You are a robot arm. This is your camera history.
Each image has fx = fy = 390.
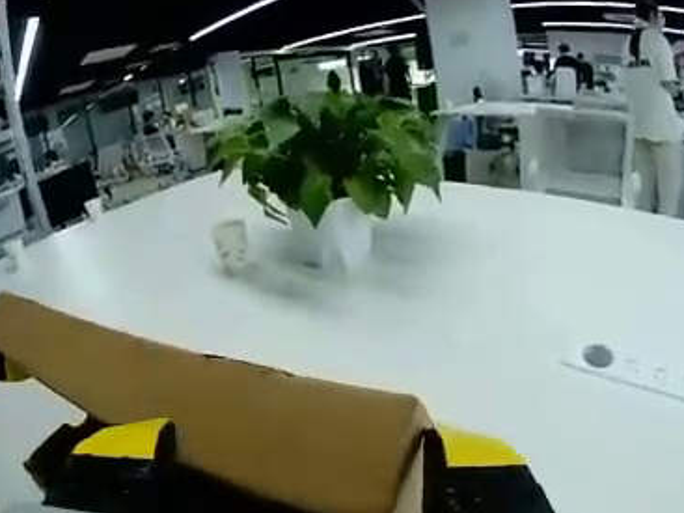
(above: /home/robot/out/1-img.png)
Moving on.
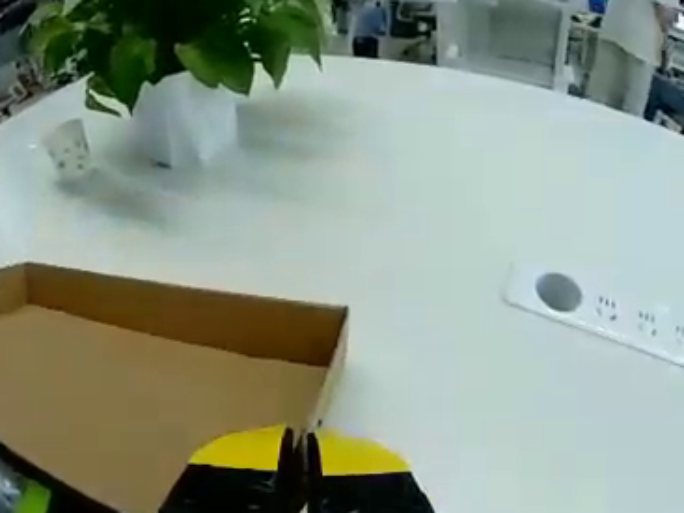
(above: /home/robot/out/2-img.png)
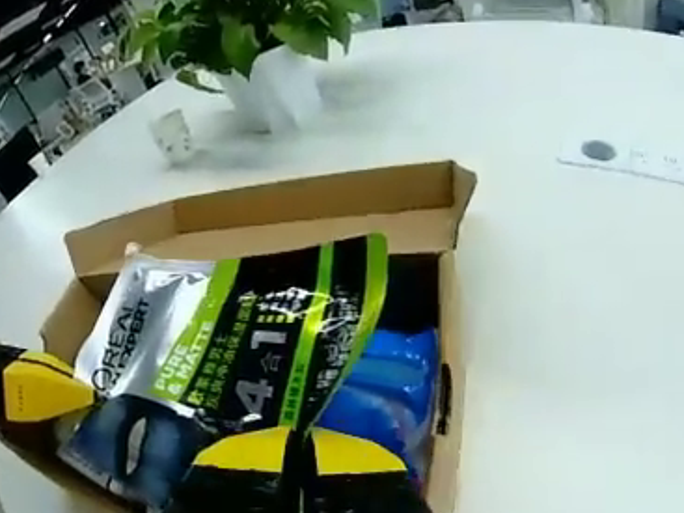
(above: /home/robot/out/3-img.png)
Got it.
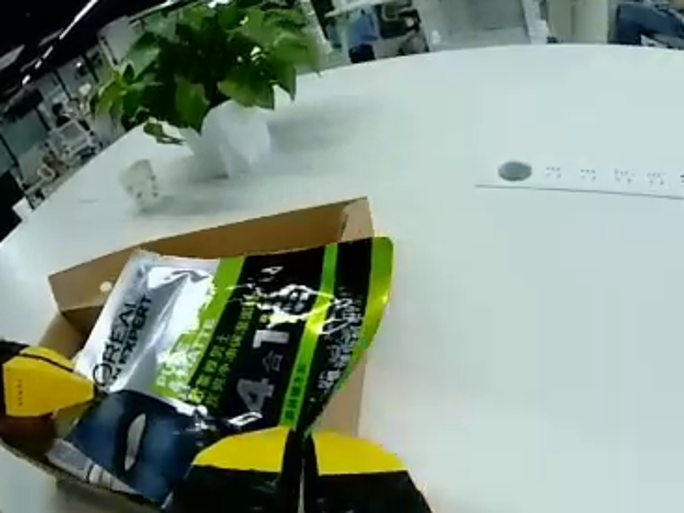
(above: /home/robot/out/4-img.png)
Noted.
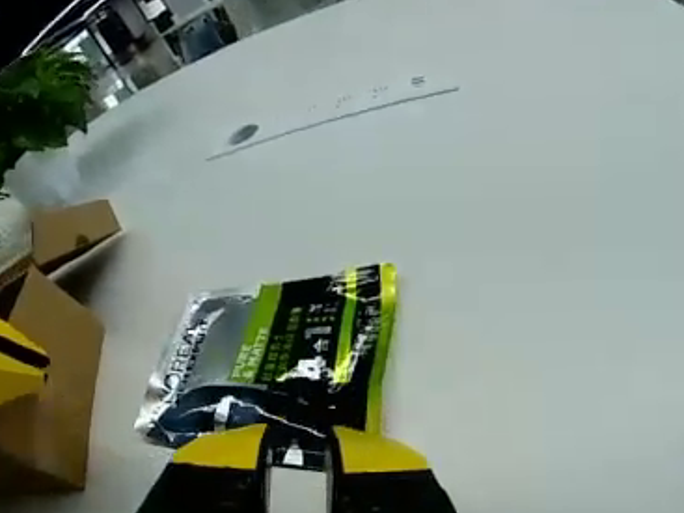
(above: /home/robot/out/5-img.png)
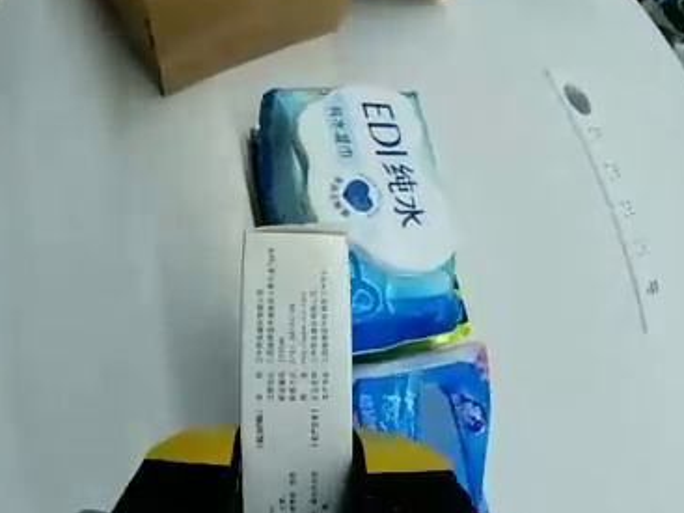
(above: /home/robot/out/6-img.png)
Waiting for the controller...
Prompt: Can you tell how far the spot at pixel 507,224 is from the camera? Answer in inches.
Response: 10.9

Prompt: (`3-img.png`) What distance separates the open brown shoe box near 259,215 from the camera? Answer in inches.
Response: 14.8

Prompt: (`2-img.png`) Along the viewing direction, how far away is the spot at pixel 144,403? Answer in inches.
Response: 6.9

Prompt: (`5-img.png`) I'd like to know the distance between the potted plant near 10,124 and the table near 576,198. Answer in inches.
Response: 30.3

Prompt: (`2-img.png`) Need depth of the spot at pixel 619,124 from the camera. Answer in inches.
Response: 22.3

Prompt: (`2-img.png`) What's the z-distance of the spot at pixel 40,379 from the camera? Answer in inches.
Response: 6.7

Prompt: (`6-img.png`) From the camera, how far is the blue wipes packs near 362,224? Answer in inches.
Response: 6.8

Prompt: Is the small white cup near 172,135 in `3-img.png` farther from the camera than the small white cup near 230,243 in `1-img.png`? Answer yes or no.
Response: No

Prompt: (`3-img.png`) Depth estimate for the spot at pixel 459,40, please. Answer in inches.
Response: 28.2

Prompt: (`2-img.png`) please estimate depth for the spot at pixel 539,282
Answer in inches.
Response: 11.6

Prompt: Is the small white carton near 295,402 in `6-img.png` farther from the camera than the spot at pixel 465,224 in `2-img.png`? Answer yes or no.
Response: No

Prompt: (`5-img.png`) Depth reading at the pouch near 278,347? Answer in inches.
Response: 8.9

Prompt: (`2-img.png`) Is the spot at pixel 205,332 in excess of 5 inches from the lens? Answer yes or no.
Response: Yes

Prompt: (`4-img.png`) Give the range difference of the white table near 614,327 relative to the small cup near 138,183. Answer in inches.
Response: -16.1

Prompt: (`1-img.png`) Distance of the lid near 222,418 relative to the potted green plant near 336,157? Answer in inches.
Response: 20.2

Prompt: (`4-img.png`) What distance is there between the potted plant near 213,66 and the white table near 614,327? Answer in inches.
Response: 23.1

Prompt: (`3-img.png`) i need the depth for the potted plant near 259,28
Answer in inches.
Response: 17.6

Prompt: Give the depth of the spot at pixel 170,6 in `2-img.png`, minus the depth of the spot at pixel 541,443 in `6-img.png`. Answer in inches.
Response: 3.4

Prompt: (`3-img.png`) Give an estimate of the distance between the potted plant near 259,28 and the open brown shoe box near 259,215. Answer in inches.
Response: 10.6

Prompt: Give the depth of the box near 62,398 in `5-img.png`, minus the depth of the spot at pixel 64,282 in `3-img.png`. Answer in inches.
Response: -9.6

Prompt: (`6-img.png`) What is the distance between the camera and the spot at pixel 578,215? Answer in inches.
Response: 11.9

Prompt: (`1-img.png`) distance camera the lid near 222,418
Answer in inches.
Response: 4.0

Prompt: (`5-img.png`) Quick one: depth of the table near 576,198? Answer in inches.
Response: 8.6

